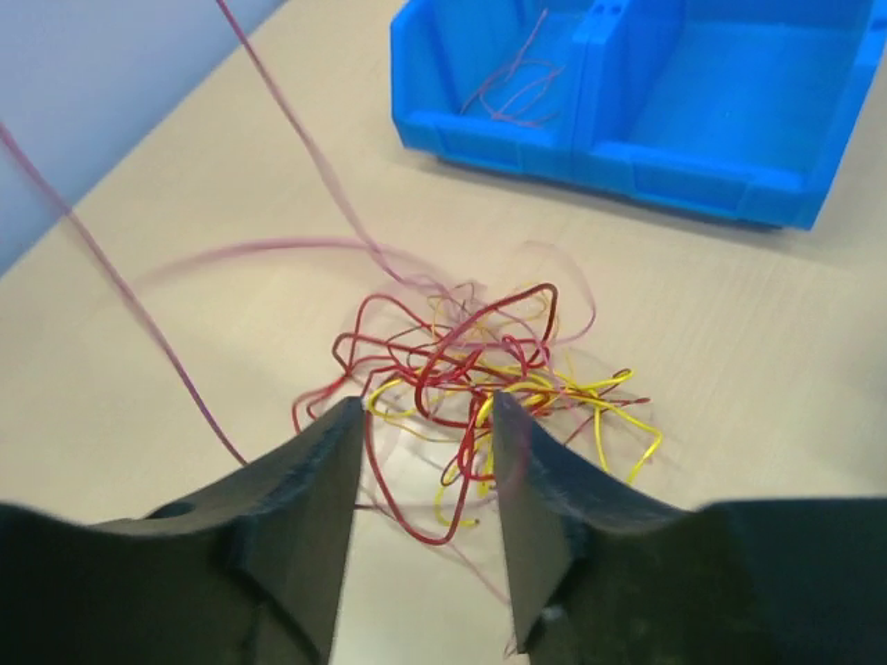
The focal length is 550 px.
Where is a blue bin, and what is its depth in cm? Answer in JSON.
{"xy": [710, 107], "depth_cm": 42.4}
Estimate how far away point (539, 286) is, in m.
0.385
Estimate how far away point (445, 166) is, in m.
0.469
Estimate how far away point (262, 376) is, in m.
0.410
